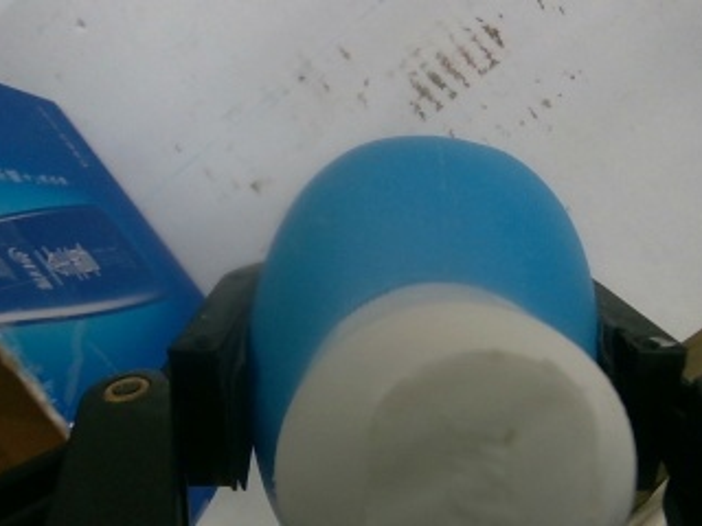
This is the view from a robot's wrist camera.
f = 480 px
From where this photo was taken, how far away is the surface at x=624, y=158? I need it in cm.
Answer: approx. 30.5 centimeters
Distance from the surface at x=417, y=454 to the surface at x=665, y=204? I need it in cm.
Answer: approx. 32.5 centimeters
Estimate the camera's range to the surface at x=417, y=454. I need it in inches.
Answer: approx. 2.2 inches
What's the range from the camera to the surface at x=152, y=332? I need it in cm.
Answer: approx. 24.3 centimeters
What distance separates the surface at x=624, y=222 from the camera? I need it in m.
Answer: approx. 0.309 meters
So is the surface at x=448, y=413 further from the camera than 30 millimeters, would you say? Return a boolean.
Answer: true
